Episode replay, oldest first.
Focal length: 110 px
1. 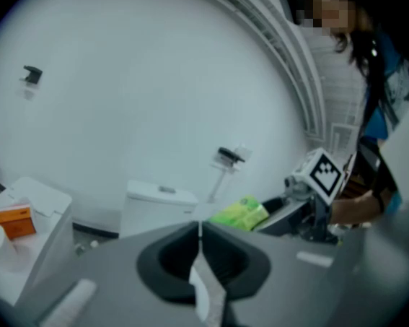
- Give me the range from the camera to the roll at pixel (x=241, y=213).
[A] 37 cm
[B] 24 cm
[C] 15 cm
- C
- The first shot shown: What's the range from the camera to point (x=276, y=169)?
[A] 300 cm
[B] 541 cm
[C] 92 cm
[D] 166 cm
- D
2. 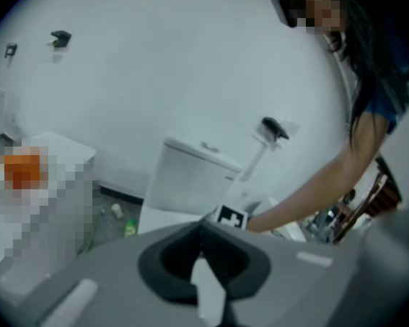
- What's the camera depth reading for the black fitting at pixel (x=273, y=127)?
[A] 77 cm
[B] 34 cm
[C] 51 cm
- A
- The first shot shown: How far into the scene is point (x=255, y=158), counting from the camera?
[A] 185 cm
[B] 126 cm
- B
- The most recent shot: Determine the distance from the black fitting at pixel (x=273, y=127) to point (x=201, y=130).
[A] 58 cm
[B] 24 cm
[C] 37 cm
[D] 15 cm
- A
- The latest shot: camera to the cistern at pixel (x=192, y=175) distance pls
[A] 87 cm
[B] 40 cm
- B
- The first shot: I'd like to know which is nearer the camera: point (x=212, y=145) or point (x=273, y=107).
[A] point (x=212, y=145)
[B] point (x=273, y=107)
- A
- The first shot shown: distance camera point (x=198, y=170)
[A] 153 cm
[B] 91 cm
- B
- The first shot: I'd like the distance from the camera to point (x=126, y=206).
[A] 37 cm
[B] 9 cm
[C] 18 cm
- A
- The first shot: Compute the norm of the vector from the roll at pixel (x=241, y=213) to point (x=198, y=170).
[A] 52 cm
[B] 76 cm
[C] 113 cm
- B
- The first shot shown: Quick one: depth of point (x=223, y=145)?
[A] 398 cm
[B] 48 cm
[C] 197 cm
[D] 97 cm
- D
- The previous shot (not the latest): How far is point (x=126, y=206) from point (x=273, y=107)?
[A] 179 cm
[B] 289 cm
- A
